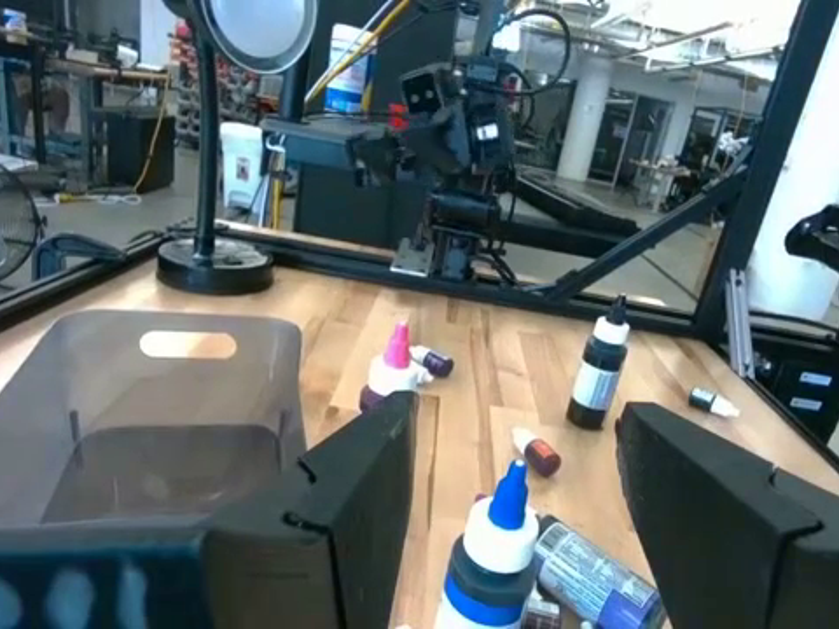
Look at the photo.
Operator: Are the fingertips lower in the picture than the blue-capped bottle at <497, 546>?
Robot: No.
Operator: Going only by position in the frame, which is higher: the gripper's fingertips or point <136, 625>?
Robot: The gripper's fingertips.
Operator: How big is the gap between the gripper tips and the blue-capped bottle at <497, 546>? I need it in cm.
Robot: 12.6 cm.
